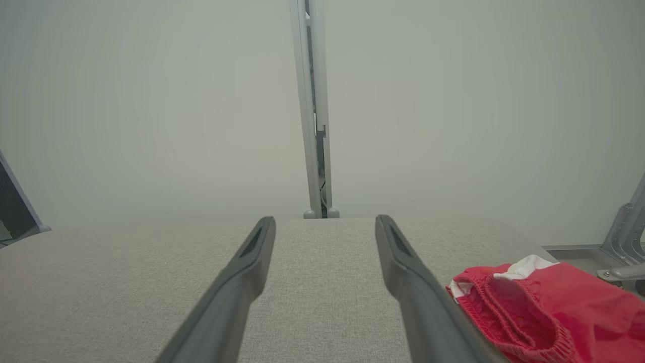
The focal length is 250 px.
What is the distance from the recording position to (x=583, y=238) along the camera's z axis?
79.6cm

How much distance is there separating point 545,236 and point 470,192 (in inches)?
13.00

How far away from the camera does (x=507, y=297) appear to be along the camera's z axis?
0.244 metres

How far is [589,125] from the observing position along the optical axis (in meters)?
0.645

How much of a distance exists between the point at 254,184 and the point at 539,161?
84.4cm

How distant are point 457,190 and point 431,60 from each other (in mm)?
377

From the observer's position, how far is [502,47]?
0.587m

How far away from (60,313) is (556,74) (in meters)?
1.078

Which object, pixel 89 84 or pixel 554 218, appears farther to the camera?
pixel 554 218

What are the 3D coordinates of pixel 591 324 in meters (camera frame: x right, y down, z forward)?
(0.230, 0.105, 0.198)

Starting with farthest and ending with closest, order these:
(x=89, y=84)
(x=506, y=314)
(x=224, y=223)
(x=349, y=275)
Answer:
(x=89, y=84)
(x=224, y=223)
(x=349, y=275)
(x=506, y=314)

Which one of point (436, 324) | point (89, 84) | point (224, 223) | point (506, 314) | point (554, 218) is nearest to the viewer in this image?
point (436, 324)

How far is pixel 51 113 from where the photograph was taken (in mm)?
692

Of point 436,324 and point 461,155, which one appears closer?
point 436,324

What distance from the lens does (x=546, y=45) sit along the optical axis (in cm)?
57.7

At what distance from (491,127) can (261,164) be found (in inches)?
25.76

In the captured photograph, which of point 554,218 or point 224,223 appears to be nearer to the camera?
point 224,223

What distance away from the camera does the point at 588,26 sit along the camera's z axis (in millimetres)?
550

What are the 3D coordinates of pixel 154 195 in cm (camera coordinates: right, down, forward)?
(-54.0, -2.0, 79.9)

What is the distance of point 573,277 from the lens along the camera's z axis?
252 mm

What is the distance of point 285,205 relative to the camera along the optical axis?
2.630 feet

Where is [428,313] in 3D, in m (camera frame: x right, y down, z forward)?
(0.028, 0.029, 0.064)

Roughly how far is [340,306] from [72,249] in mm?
511
